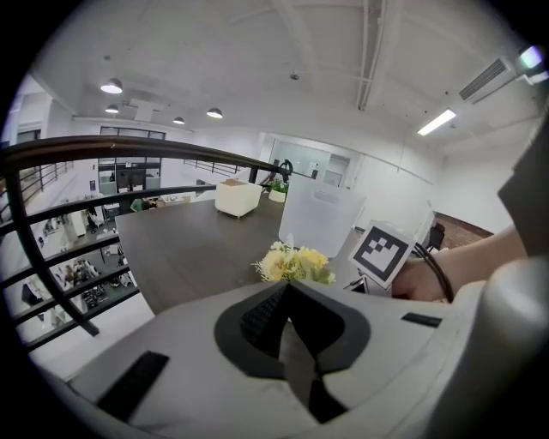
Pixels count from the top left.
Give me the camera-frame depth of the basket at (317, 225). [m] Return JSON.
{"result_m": 0.39}

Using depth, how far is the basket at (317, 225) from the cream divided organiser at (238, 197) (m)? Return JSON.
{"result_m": 0.31}

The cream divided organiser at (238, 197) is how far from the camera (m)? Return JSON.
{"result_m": 0.48}

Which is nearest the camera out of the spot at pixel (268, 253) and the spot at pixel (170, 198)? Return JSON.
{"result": "spot at pixel (268, 253)"}

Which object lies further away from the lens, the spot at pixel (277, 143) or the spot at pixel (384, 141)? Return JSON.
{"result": "spot at pixel (277, 143)"}

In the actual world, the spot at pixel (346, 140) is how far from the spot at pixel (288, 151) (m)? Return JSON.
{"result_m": 2.75}

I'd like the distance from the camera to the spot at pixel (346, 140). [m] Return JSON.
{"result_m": 3.18}

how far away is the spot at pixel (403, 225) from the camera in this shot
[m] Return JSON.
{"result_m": 3.18}

